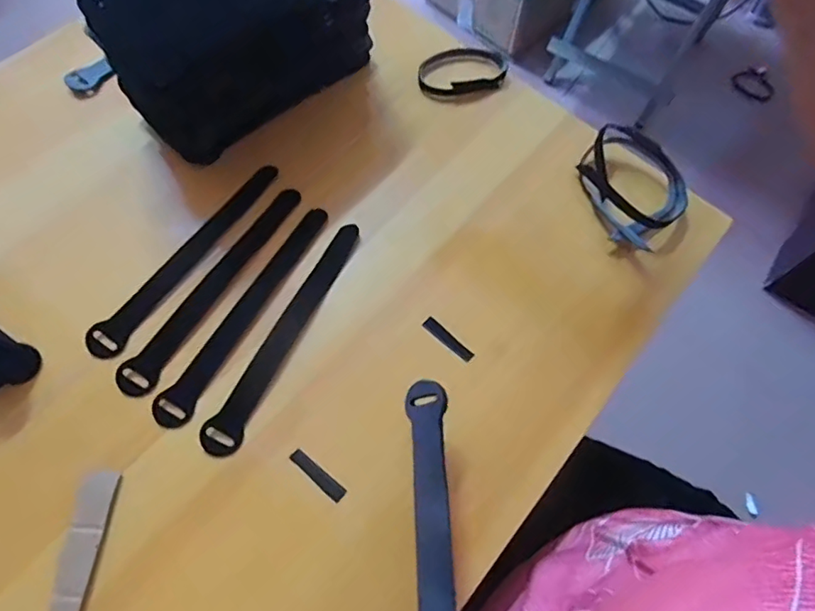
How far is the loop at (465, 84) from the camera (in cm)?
50.7
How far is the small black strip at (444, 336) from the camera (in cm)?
39.5
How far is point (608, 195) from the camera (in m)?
0.43
